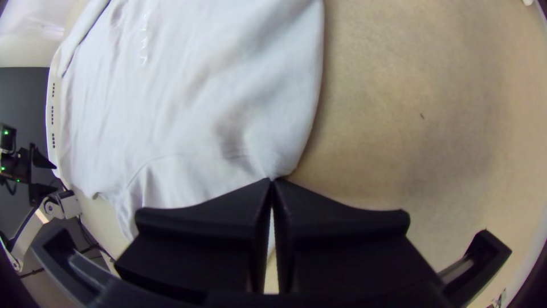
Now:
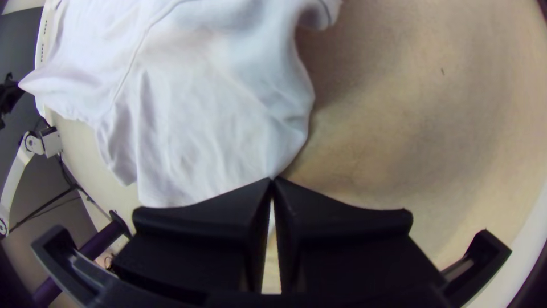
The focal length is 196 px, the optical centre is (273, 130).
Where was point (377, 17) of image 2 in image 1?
[351, 86]
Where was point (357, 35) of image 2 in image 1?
[335, 109]
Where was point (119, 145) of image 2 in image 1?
hidden
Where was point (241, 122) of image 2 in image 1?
hidden
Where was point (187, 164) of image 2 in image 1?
hidden
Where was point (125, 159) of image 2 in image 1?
hidden
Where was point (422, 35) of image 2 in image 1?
[396, 89]
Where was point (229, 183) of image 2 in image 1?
hidden
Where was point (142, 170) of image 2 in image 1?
hidden
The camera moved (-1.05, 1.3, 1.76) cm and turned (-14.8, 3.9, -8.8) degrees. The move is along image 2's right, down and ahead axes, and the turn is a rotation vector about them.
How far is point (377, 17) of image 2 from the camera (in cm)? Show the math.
Match in image 1: (351, 86)
Lens distortion: too large to triangulate
Estimated depth ≈ 7.3 cm
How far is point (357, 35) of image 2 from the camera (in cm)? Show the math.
Match in image 1: (335, 109)
Lens distortion: too large to triangulate
Estimated depth ≈ 7.9 cm
